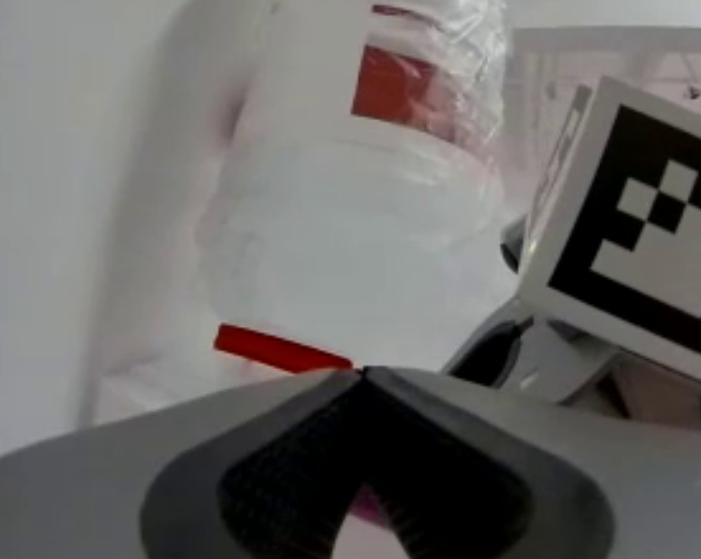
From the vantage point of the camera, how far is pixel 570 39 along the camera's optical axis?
1.461 metres

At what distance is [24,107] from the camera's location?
0.642 feet

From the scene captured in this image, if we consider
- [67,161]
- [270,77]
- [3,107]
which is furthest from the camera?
[270,77]

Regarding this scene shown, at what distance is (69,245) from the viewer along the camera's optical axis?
10.01 inches

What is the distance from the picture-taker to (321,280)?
0.265m

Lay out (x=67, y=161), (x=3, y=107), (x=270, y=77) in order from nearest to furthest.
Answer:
1. (x=3, y=107)
2. (x=67, y=161)
3. (x=270, y=77)

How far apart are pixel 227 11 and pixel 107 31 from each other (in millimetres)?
144

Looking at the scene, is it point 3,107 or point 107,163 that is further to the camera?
point 107,163

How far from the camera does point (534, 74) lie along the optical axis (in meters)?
3.619

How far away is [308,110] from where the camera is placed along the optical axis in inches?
10.27

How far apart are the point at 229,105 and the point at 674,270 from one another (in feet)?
1.285

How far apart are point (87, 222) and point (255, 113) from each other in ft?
0.527

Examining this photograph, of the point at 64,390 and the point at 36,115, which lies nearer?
the point at 36,115

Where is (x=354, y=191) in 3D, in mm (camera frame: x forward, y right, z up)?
(256, 3, 59)

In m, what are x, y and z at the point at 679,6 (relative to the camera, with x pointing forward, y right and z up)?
(1.143, 1.575, 1.166)

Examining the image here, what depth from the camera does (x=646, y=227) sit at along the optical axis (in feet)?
0.295

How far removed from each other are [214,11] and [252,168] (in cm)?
19.4

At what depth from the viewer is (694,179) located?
3.19 inches

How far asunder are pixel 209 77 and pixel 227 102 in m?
0.034

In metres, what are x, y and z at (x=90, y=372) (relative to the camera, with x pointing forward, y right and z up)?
(0.290, -0.210, -0.085)

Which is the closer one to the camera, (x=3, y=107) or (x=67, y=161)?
(x=3, y=107)

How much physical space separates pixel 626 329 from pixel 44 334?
33.7cm

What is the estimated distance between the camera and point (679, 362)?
92 millimetres
